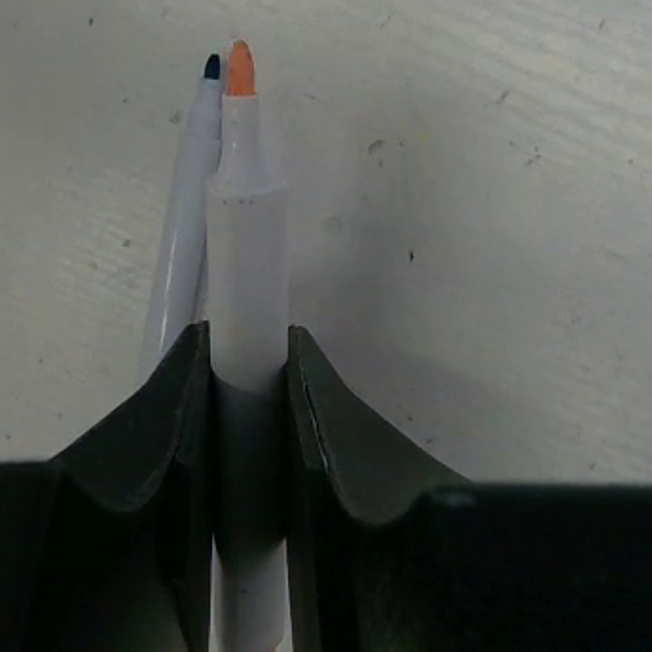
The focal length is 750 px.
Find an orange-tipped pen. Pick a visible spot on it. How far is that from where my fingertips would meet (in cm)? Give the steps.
Where the fingertips would meet: pixel (248, 310), depth ~ 14.9 cm
Orange-tipped pen: pixel (243, 86), depth ~ 15.6 cm
Forward = object depth - fingertip depth = 15.6 - 14.9 = 0.7 cm
Right of the fingertips ~ -0.1 cm
Down from the fingertips ~ -4.6 cm
Straight-line distance = sqrt(forward**2 + right**2 + down**2) = sqrt(0.7**2 + (-0.1)**2 + (-4.6)**2) = 4.7 cm
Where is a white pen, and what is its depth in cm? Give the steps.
Position in the image: (247, 199)
Opposite edges: (211, 352), (285, 352)
Size in pixels = 285 - 211 = 74 px
Physical size ~ 1.2 cm
Distance = focal length * physical size / size in pixels = 750 * 1.2 / 74 = 12.2 cm
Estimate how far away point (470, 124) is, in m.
0.151
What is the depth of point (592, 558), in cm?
3.2
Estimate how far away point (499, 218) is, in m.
0.152
